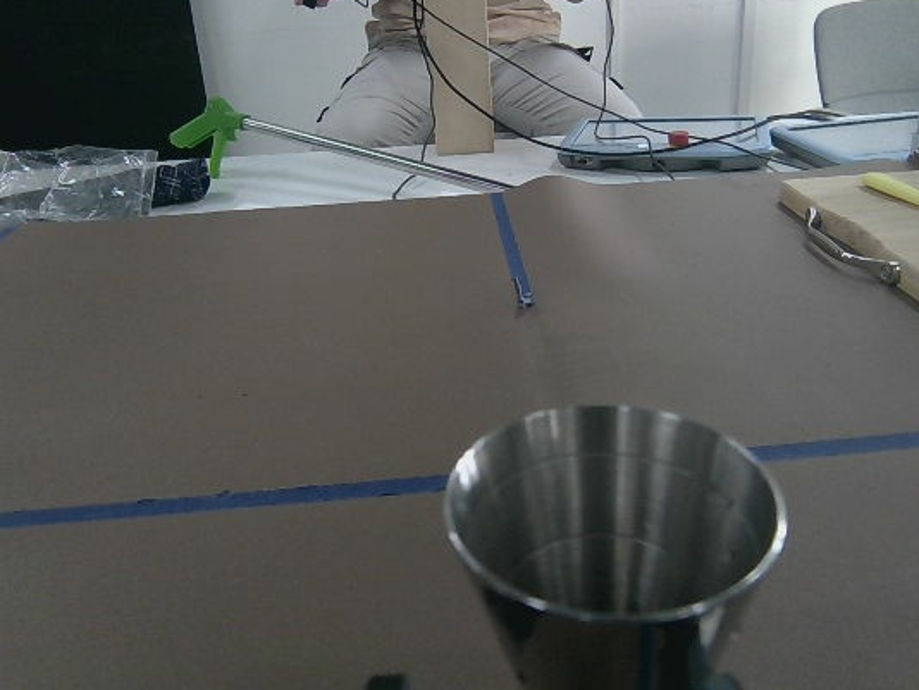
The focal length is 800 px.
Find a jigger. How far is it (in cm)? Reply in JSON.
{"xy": [615, 527], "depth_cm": 13.8}
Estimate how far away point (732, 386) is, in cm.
36.5
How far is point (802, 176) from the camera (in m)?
0.671
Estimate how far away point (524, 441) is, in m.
0.133
